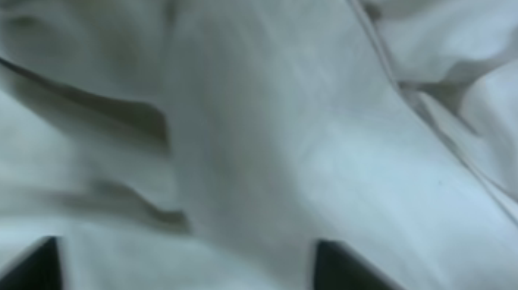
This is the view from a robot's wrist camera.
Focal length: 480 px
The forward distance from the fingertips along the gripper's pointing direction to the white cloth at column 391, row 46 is 0.074 m.
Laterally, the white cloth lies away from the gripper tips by 0.061 m to the right.
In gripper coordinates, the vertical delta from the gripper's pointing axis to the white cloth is 0.019 m up.
